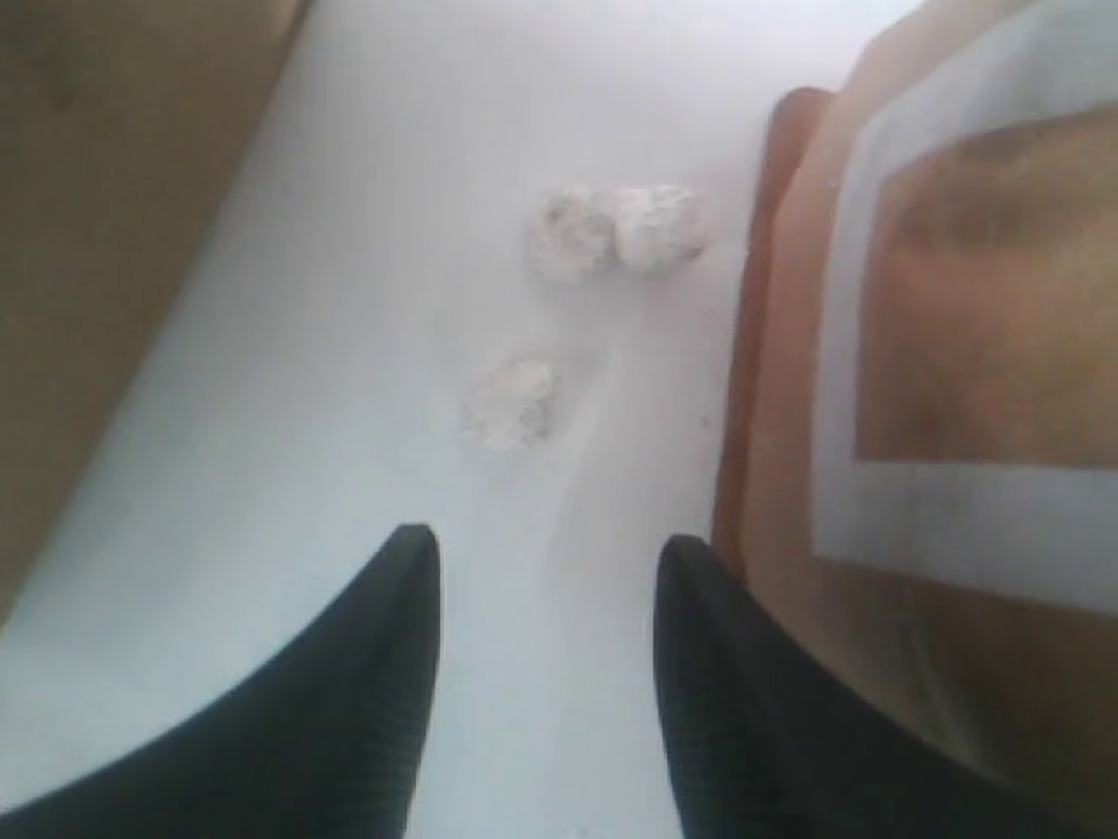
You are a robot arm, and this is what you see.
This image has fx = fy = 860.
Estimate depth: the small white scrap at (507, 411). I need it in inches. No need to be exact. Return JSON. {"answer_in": 6}
